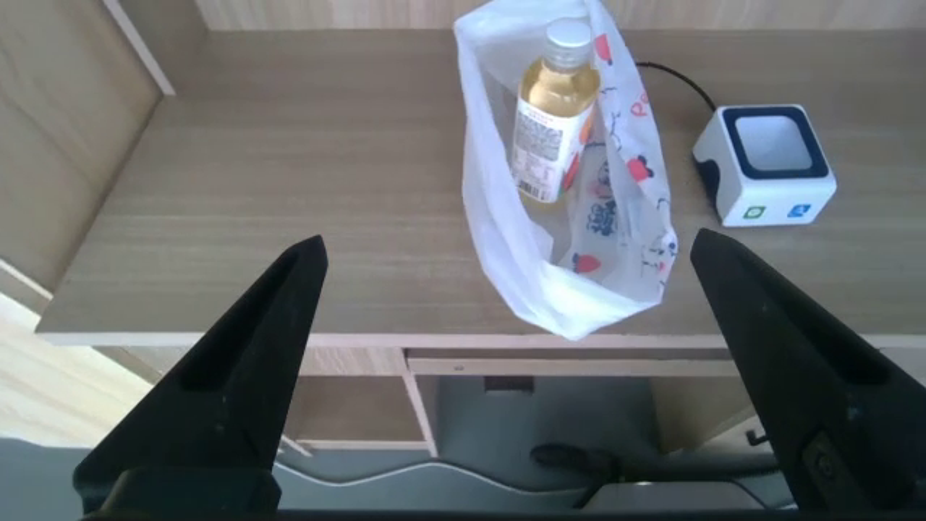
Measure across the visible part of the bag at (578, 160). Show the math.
Physical size ~ 19.5 cm
Edge pixels: (463, 184), (659, 145)
Apparent size = sqrt((659 - 463)**2 + (184 - 145)**2) = 200 px
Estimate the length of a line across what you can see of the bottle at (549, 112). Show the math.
Physical size ~ 6.6 cm
Edge pixels: (517, 106), (592, 120)
Apparent size = sqrt((592 - 517)**2 + (120 - 106)**2) = 76 px
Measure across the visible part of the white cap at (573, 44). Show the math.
Physical size ~ 3.4 cm
Edge pixels: (546, 44), (591, 44)
Apparent size = 591 - 546 = 45 px
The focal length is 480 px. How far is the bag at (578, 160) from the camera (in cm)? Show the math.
Distance = focal length * physical size / apparent size = 480 * 19.5 / 200 = 46.8 cm
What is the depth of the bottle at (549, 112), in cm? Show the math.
Distance = focal length * physical size / apparent size = 480 * 6.6 / 76 = 41.7 cm
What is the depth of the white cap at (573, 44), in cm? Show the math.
Distance = focal length * physical size / apparent size = 480 * 3.4 / 45 = 36.3 cm
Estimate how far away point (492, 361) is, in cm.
51.9
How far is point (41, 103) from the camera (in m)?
0.444
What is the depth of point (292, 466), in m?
1.023
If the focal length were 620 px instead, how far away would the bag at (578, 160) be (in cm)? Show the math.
Distance = focal length * physical size / apparent size = 620 * 19.5 / 200 = 60.5 cm
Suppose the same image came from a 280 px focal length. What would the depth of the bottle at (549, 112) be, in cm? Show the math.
Distance = focal length * physical size / apparent size = 280 * 6.6 / 76 = 24.3 cm
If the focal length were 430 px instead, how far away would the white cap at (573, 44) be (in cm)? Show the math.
Distance = focal length * physical size / apparent size = 430 * 3.4 / 45 = 32.5 cm
